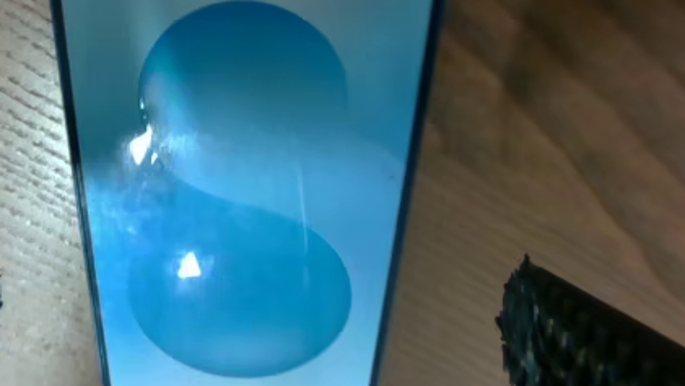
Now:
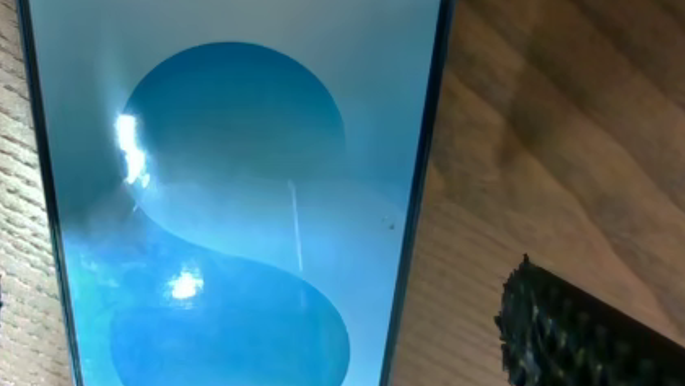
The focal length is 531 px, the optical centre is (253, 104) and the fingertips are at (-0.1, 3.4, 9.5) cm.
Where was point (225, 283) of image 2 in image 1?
[236, 232]
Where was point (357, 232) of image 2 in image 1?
[359, 182]
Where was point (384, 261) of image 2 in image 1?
[384, 211]
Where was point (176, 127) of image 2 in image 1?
[194, 82]
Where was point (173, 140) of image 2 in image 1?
[191, 94]
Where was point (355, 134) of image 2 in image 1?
[358, 91]
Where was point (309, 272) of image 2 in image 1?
[314, 221]
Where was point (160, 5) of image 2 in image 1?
out of view
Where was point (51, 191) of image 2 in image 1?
[75, 142]
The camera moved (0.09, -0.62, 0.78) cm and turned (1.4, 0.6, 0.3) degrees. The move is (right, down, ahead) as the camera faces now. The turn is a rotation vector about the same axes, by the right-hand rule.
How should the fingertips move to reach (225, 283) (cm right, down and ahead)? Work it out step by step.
Match in image 1: (236, 232)
Lens distortion: small
Corrected for the turn = (236, 232) rotated by (-1.4, -0.6, -0.3) degrees = (231, 246)
Disparity in y = 246 − 283 = -37 px
Pixels from centre = 246 − 104 = 142 px
Depth = (focal length × move down − pixels from centre × move ahead) / disparity = (531 × (-0.62) − 142 × 0.78) / (-37) = (-329.22 − 110.76) / (-37) = -439.98 / (-37) = 11.9 cm
Right of the camera = (x − centre x) × depth / focal length = (225 − 253) × 11.9 / 531 = -0.6 cm
Down from the camera = (y − centre y) × depth / focal length = (283 − 104) × 11.9 / 531 = 4.0 cm
From the fingertips = (right, down, depth) − fingertips = (-0.6, 4.0, 11.9) − (-0.1, 3.4, 9.5) = (-0.5, 0.6, 2.4) cm
Between the fingers? no
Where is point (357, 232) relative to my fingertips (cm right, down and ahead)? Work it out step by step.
Match in image 1: (359, 182)
Lens distortion: small
Corrected for the turn = (359, 182) rotated by (-1.4, -0.6, -0.3) degrees = (354, 195)
Disparity in y = 195 − 232 = -37 px
Pixels from centre = 195 − 104 = 91 px
Depth = (focal length × move down − pixels from centre × move ahead) / disparity = (531 × (-0.62) − 91 × 0.78) / (-37) = (-329.22 − 70.98) / (-37) = -400.2 / (-37) = 10.8 cm
Right of the camera = (x − centre x) × depth / focal length = (357 − 253) × 10.8 / 531 = 2.1 cm
Down from the camera = (y − centre y) × depth / focal length = (232 − 104) × 10.8 / 531 = 2.6 cm
From the fingertips = (right, down, depth) − fingertips = (2.1, 2.6, 10.8) − (-0.1, 3.4, 9.5) = (2.2, -0.8, 1.3) cm
Between the fingers? maybe
